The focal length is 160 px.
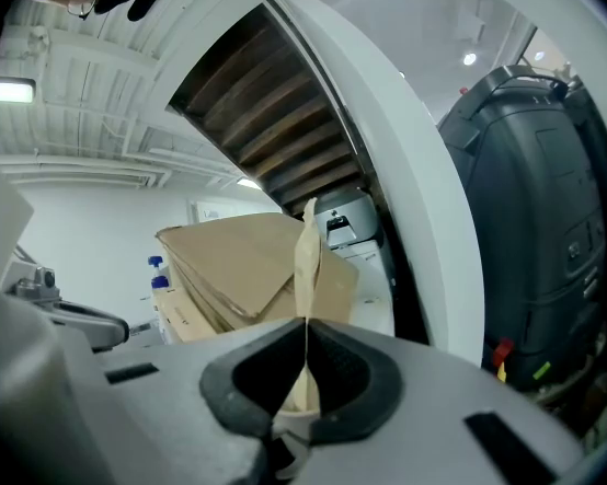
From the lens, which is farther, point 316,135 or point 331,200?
point 316,135

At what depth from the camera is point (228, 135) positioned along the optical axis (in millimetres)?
1497

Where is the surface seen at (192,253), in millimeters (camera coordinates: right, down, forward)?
(-206, 21, 276)

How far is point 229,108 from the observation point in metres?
1.25

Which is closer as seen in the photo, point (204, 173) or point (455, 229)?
point (455, 229)

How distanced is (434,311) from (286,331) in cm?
57.1

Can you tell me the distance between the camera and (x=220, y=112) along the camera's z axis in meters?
1.25

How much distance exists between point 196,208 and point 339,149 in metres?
2.38

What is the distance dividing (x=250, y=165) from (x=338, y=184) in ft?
3.73

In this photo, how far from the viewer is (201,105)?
1184mm

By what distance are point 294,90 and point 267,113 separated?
0.33 m

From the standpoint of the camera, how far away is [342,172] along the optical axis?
186.3 centimetres

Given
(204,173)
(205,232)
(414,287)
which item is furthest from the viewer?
(204,173)

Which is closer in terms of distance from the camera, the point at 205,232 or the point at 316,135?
the point at 205,232

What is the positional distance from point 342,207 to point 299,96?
3.660 feet

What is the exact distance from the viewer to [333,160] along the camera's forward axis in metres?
1.71

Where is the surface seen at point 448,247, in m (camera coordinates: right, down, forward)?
(0.296, 0.013, 0.270)

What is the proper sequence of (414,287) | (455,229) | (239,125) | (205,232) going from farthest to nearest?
(239,125) > (414,287) > (205,232) > (455,229)

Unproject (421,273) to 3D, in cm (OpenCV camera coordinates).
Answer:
(49.4, 13.2, 59.8)

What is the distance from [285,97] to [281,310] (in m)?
1.67

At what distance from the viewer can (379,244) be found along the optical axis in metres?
1.07

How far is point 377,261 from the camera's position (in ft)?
2.39

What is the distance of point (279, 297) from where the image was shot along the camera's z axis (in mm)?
307
